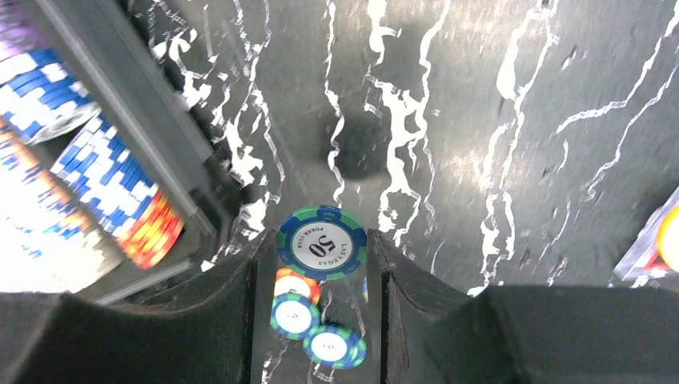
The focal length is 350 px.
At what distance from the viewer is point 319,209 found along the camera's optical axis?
0.141 metres

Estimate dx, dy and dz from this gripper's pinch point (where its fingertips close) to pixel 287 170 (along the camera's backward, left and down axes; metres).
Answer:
(-0.069, 0.025, -0.033)

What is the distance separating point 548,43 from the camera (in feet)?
0.552

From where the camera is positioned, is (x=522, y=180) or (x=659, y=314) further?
(x=522, y=180)

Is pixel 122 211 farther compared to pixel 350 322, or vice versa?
pixel 350 322

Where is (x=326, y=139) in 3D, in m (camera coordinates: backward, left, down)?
(-0.206, 0.008, -0.033)

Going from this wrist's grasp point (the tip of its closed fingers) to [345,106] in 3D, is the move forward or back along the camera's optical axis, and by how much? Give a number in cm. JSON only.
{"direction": "forward", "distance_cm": 4.7}

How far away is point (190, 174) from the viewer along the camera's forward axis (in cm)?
18.5

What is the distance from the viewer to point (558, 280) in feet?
0.715

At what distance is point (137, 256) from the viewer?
0.597ft

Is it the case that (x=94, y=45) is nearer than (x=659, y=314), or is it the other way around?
(x=659, y=314)

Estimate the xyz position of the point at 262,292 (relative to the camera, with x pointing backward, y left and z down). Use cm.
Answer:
(-10.4, 2.3, 2.9)

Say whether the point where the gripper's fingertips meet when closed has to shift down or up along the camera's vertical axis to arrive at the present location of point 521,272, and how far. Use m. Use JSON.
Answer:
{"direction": "down", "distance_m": 0.031}

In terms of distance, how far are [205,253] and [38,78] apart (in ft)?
0.357

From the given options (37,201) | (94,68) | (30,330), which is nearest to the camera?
(30,330)

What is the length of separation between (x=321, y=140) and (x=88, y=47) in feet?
0.395

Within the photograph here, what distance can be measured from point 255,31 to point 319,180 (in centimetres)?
9.1

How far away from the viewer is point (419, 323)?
4.9cm

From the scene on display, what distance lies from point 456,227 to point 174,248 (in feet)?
0.544

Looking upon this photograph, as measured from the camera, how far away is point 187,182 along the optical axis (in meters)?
0.180

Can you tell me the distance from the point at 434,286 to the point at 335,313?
187 mm

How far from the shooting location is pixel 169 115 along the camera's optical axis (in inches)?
7.35

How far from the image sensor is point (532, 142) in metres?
0.188

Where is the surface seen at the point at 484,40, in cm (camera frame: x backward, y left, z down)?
(-17.2, -7.2, -7.8)

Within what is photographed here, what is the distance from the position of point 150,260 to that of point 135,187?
1.54 inches

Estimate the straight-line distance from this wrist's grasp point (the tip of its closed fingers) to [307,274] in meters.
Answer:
0.022

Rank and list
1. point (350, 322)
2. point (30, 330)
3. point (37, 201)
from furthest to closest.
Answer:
point (350, 322) → point (37, 201) → point (30, 330)
